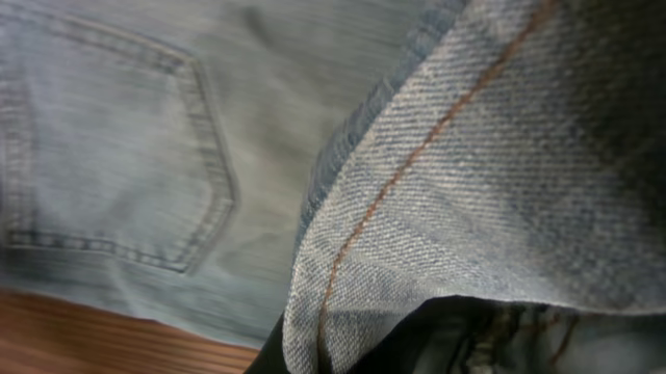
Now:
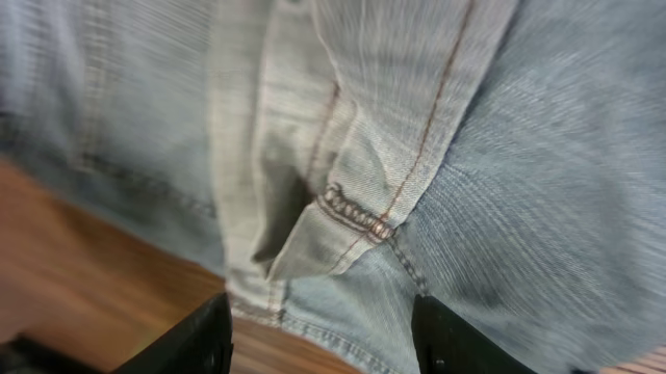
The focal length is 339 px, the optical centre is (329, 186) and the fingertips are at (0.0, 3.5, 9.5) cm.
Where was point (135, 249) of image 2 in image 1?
[33, 308]
